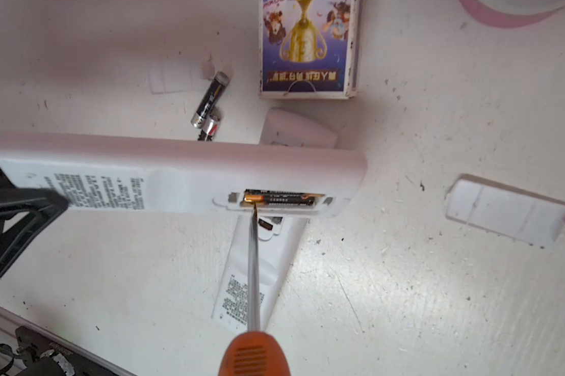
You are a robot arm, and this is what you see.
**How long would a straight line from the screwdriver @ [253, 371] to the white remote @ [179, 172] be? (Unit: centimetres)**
10.3

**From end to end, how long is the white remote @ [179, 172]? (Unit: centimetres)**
17.1

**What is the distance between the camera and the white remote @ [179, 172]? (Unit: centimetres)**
16.7

